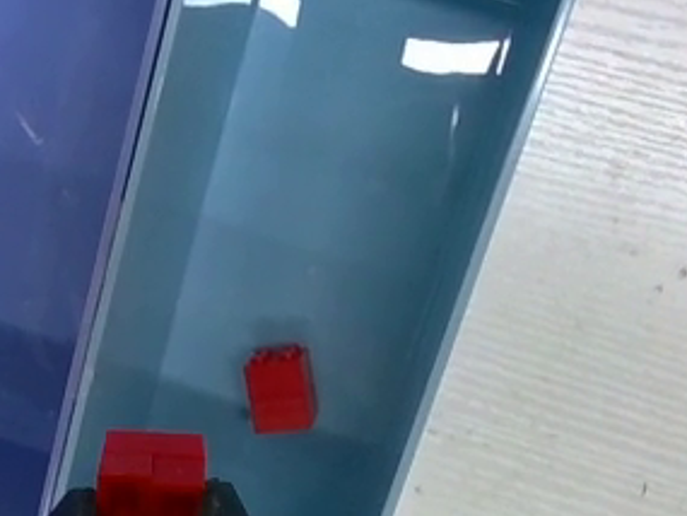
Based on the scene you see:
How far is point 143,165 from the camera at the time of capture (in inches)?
7.82

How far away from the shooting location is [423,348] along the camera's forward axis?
0.25 m

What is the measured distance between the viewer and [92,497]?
131mm

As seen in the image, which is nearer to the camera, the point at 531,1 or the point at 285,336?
the point at 531,1

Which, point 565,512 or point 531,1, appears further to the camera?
point 565,512

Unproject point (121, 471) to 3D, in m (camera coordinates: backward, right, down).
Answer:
(-0.137, -0.033, 0.032)

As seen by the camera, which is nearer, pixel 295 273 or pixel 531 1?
pixel 531 1

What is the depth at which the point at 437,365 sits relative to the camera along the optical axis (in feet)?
0.65

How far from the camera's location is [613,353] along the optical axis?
26.5cm

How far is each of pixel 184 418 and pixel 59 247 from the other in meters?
0.06

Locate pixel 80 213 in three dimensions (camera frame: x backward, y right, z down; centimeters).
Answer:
(-27.0, -7.5, -1.3)

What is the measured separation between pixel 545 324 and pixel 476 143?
0.05 metres

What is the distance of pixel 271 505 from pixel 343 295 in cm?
6.5

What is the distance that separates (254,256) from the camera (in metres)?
0.27

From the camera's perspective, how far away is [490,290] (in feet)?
0.87

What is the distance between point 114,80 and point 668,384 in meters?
0.17

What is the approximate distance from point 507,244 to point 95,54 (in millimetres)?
123

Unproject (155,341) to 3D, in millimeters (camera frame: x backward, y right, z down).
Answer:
(-256, -51, 22)

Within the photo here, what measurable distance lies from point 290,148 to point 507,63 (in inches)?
2.28

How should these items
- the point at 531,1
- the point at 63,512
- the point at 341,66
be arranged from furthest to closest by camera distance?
the point at 341,66 → the point at 531,1 → the point at 63,512

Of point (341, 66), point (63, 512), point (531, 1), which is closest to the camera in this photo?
point (63, 512)

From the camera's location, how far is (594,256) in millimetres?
263

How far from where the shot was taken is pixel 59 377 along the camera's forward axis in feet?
0.90
